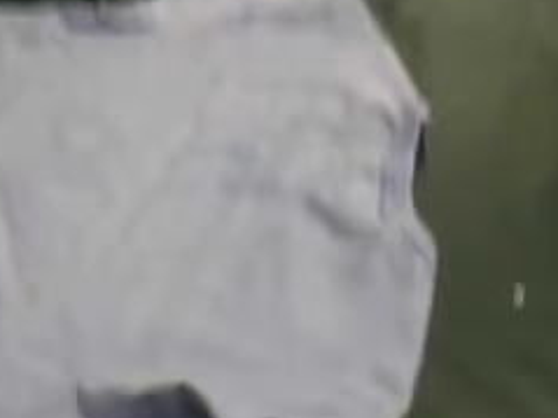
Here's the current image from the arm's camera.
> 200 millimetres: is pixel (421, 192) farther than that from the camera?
Yes.
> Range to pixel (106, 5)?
Approximately 634 millimetres.
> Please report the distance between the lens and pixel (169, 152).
Approximately 462 millimetres.
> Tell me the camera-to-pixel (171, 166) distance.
Approximately 450 millimetres.
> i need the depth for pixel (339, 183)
Approximately 435 millimetres.
